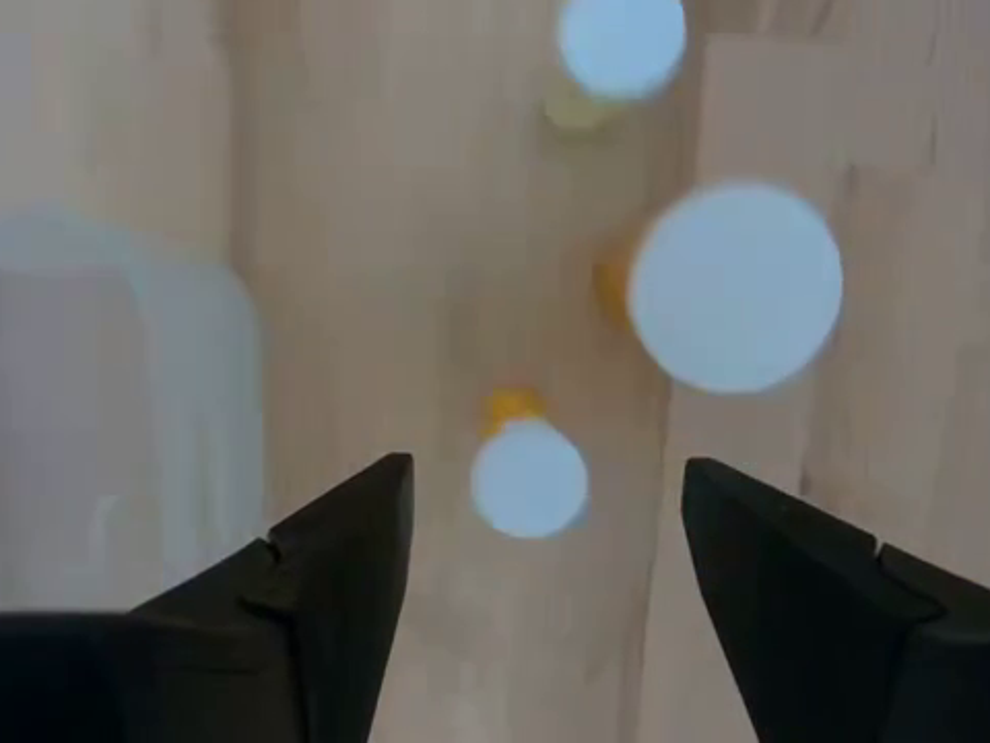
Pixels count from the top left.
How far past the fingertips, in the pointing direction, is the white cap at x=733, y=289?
The white cap at x=733, y=289 is 4.9 cm ahead.
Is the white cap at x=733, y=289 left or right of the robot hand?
My answer: right.
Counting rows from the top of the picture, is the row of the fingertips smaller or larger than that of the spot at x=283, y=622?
The row number is smaller for the fingertips.
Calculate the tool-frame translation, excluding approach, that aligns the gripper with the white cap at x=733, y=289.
It's 4.2 cm to the right and 2.4 cm up in the gripper's frame.
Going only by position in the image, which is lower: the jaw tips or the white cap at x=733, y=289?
In the image, the jaw tips appear lower than the white cap at x=733, y=289.
